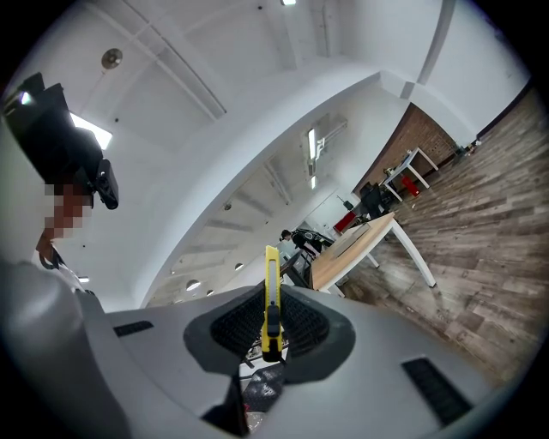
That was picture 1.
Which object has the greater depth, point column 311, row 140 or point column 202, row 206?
Point column 311, row 140.
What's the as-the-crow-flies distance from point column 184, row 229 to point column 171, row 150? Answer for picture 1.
1.36 m.
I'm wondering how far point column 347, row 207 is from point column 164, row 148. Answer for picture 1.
5.45 m.
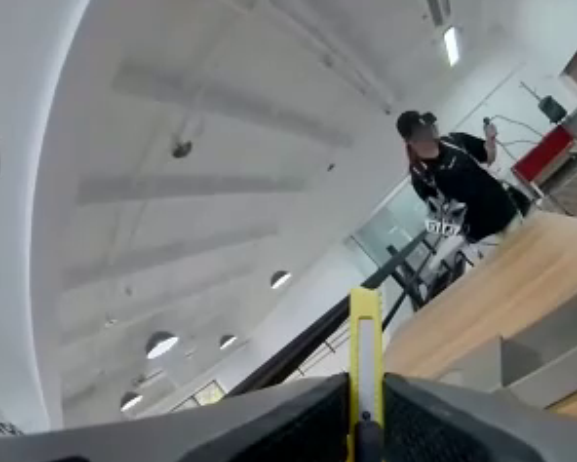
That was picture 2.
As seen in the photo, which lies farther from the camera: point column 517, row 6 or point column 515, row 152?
Point column 515, row 152.
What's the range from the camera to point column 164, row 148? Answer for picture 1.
1.53 m.
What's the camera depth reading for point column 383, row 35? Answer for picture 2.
3.05 m.
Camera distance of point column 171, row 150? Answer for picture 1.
1.65 m.
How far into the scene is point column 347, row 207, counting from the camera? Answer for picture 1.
4.50 m.
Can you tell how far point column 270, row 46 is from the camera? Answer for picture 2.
2.58 m.
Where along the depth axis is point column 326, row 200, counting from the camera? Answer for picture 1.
5.08 m.
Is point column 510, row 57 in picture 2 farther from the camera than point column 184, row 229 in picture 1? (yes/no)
Yes.
